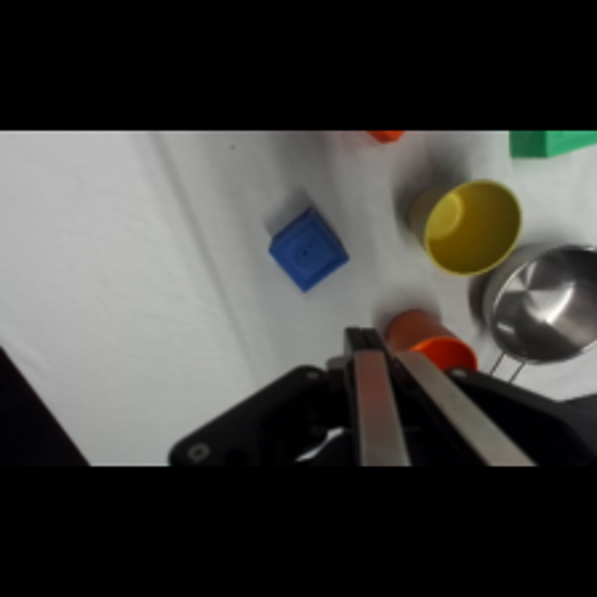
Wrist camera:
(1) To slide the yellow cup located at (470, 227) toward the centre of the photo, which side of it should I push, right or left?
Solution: Right
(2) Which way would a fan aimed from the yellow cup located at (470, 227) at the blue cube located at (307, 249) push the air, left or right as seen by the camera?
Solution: Left
